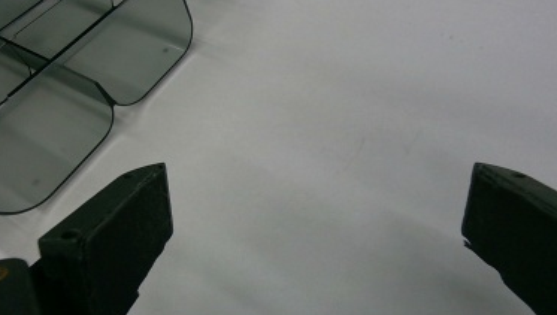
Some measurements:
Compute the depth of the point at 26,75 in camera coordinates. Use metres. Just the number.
0.180
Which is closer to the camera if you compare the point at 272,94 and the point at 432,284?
point at 432,284
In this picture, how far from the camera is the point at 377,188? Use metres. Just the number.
0.127
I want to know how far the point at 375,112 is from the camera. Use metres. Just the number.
0.145
